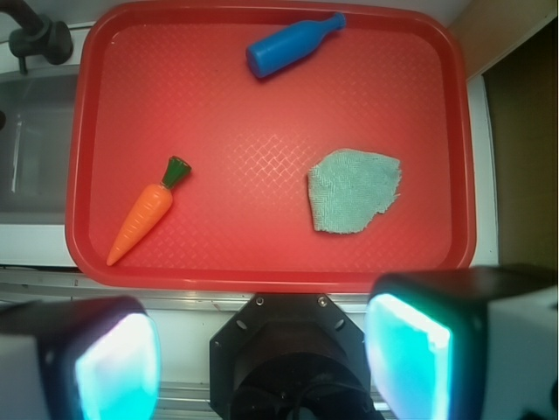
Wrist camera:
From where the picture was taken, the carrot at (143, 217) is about 0.286 meters away.
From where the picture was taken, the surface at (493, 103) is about 0.319 meters away.
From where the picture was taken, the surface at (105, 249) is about 0.297 meters away.
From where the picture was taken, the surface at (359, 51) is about 0.318 meters away.
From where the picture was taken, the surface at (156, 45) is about 0.315 meters away.
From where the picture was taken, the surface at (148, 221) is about 0.288 meters away.
